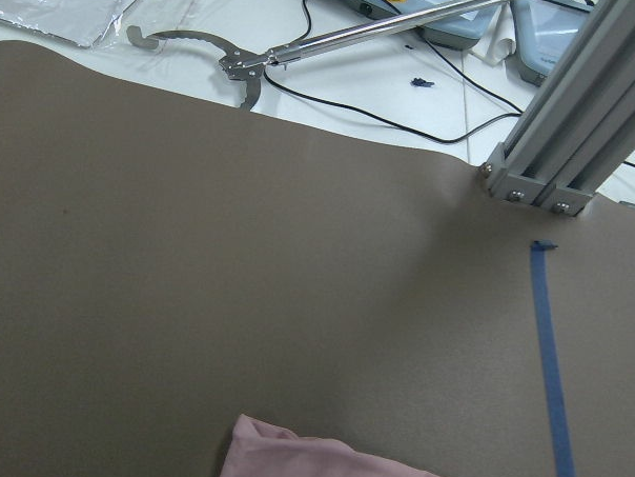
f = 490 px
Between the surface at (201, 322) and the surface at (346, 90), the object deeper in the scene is the surface at (346, 90).
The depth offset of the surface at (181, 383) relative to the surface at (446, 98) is -36.0 centimetres.
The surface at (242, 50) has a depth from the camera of 52.3 centimetres.
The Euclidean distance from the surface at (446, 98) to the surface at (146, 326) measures 47.0 centimetres.
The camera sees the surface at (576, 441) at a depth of 24.4 centimetres.
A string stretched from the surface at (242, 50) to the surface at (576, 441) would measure 46.3 centimetres.
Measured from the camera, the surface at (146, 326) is 23.7 centimetres away.
